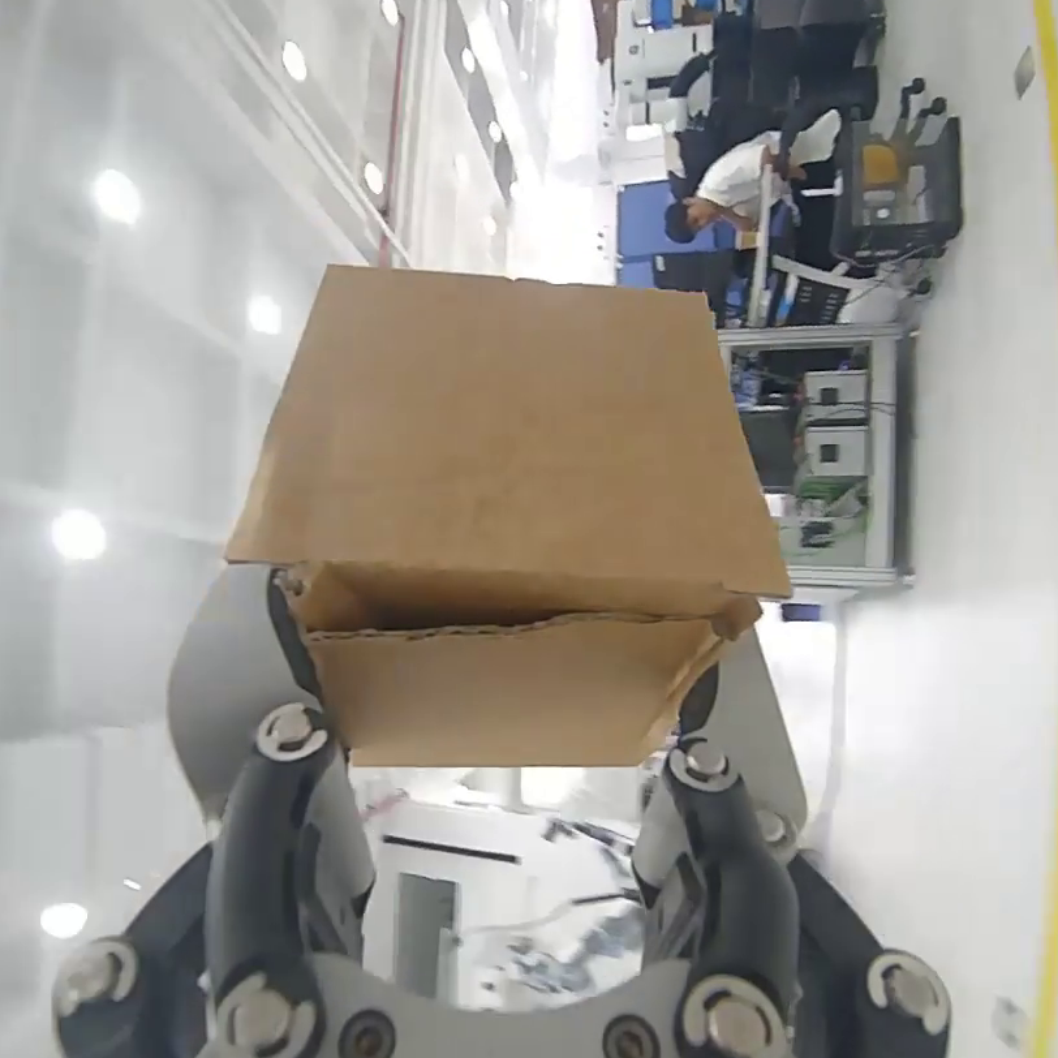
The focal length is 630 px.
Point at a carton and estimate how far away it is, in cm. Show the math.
Location: (499, 524)
Edge pixels: (243, 510), (779, 540)
Size in pixels = sqrt((779 - 243)^2 + (540 - 510)^2) = 537 px
Physical size: about 7.9 cm
Distance = focal length * physical size / size in pixels = 630 * 7.9 / 537 = 9.3 cm
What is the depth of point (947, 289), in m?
2.437
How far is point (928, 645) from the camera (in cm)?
251.2
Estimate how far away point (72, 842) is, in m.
4.749
